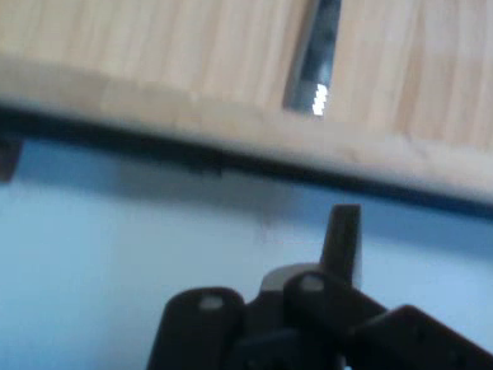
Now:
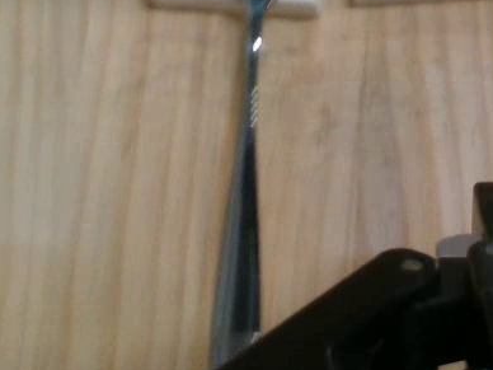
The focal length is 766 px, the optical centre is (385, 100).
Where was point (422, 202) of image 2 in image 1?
[472, 17]
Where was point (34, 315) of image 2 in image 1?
[137, 47]
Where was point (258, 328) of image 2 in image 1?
[328, 85]
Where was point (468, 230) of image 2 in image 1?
out of view
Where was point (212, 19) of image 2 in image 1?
out of view
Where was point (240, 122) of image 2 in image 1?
out of view
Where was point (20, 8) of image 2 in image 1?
out of view
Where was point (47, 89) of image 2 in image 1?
out of view
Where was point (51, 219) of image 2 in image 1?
out of view
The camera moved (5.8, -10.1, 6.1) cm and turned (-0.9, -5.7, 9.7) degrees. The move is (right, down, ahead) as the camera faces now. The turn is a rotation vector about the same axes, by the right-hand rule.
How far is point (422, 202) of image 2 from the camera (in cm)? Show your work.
Same point in image 1: (472, 17)
Lens distortion: small
With the camera's turn undone = (472, 17) rotated by (0.9, 5.7, -9.7) degrees = (534, -17)
Shift in y = -17 - 202 = -219 px
Pixels from centre = -17 - 100 = -117 px
Depth = (focal length * move down - pixels from centre * move ahead) / shift = (766 * (-10.1) - (-117) * 6.1) / (-219) = (-7736.6 - (-713.7)) / (-219) = -7022.9 / (-219) = 32.1 cm
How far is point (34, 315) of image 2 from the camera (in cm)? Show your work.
Same point in image 1: (137, 47)
Lens distortion: small
With the camera's turn undone = (137, 47) rotated by (0.9, 5.7, -9.7) degrees = (212, 72)
Shift in y = 72 - 315 = -243 px
Pixels from centre = 72 - 100 = -28 px
Depth = (focal length * move down - pixels from centre * move ahead) / shift = (766 * (-10.1) - (-28) * 6.1) / (-243) = (-7736.6 - (-170.8)) / (-243) = -7565.8 / (-243) = 31.1 cm
